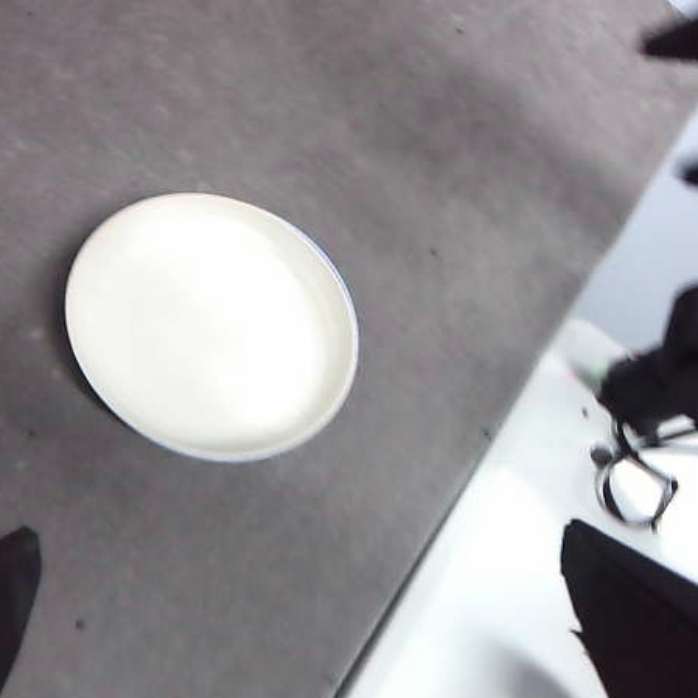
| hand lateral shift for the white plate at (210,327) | 6.8 cm to the left |
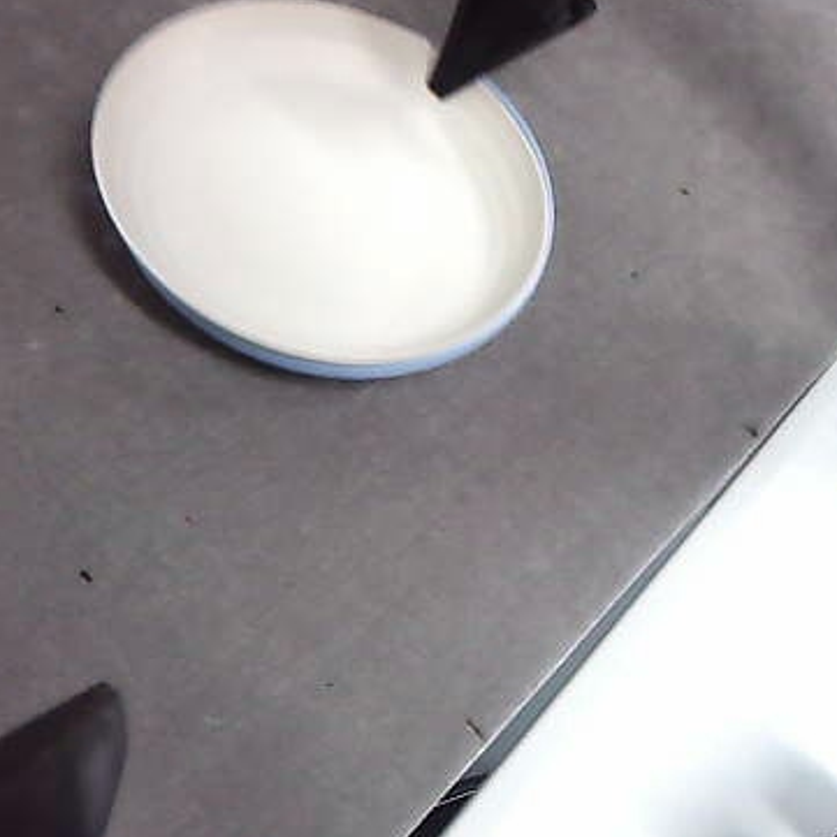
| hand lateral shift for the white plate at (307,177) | 10.4 cm to the left |
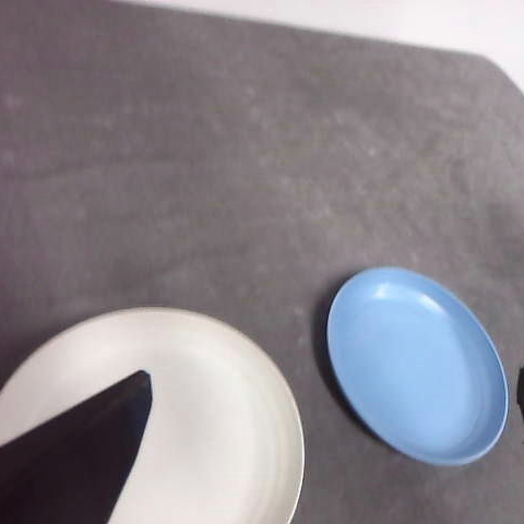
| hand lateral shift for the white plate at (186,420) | 11.3 cm to the left |
